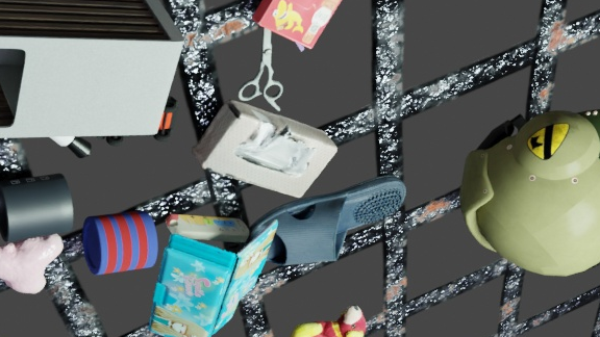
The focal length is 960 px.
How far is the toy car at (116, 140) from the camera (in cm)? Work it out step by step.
Edges: (109, 144), (177, 101)
True span ≈ 9.3 cm
Apparent span = √((177 - 109)² + (144 - 101)²) = 80 px
Distance = focal length · true span / apparent span = 960 · 9.3 / 80 = 111.6 cm
